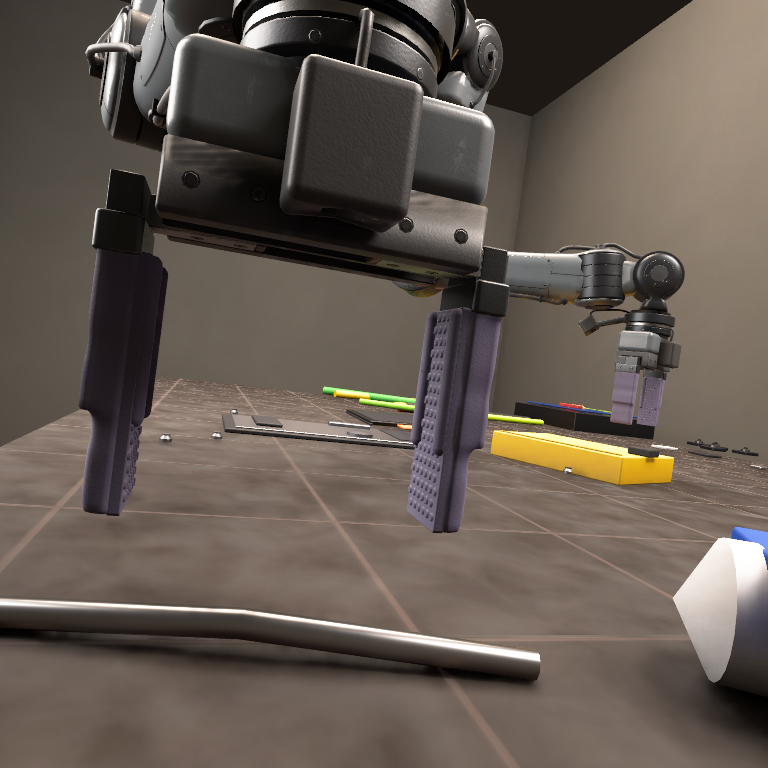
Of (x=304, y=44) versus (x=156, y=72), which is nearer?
(x=304, y=44)

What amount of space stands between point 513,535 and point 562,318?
254.7 centimetres

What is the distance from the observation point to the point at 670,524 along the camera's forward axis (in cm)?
51.4

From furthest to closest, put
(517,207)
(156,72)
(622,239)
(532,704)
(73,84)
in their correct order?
(517,207) → (73,84) → (622,239) → (156,72) → (532,704)

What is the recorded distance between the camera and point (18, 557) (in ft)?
0.833

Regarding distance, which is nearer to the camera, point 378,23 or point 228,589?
point 378,23

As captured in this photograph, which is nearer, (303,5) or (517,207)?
(303,5)

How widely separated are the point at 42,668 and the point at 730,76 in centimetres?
250.1

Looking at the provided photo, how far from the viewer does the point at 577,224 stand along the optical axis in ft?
9.104

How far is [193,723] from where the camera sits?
15.8 cm

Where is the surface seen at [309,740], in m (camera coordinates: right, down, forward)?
(-0.020, 0.094, 0.157)

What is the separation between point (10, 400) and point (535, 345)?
2.495 meters

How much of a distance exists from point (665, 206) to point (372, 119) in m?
2.415

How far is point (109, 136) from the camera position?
2739mm

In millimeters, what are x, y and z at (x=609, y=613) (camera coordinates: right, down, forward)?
(106, 108, 279)

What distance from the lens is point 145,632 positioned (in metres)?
0.192

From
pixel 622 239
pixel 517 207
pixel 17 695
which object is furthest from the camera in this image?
pixel 517 207

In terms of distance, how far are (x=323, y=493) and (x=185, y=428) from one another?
0.324 metres

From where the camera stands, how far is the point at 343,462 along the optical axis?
61.7 centimetres

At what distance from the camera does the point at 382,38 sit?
163 mm

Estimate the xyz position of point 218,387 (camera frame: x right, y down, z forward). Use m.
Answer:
(-0.441, 0.009, 1.579)

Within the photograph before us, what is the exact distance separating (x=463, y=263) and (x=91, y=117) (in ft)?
10.202

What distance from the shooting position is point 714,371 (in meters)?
1.927
